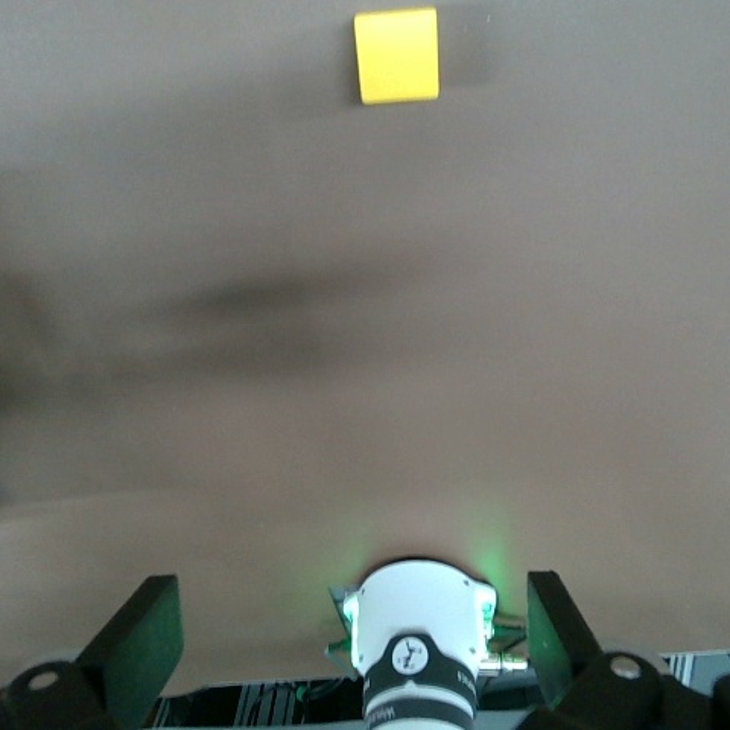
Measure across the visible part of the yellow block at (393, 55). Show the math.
Real size ≈ 5.0 cm
Opposite edges: (358, 59), (437, 52)
Apparent size = sqrt((437 - 358)^2 + (59 - 52)^2) = 79 px
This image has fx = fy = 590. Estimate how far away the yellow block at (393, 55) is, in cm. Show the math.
Depth = focal length * real size / apparent size = 590 * 5.0 / 79 = 37.3 cm
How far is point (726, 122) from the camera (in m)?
0.416
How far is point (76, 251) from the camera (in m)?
0.490
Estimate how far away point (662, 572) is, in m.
0.684
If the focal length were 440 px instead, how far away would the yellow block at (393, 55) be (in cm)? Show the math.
Depth = focal length * real size / apparent size = 440 * 5.0 / 79 = 27.8 cm
